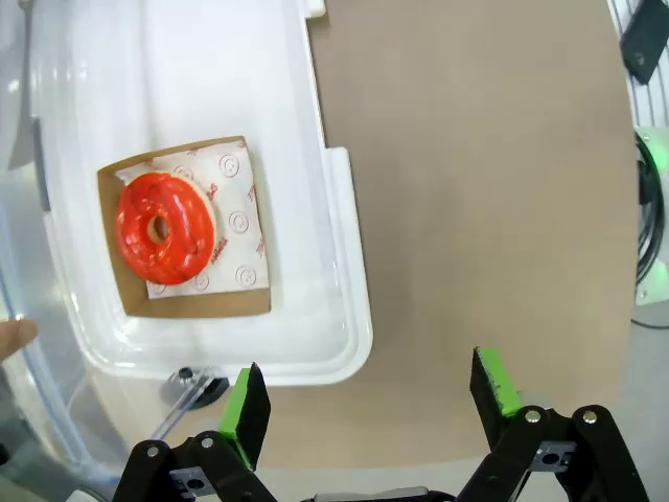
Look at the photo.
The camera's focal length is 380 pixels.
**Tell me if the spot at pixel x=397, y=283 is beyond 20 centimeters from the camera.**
yes

